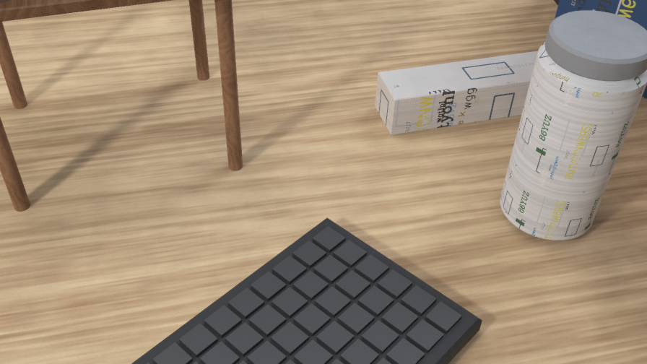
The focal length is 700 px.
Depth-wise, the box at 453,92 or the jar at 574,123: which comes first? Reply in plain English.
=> The jar is nearer.
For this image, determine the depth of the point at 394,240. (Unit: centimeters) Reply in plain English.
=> Around 50.1 centimetres.
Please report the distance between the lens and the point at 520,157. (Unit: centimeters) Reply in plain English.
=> The depth is 47.8 centimetres.
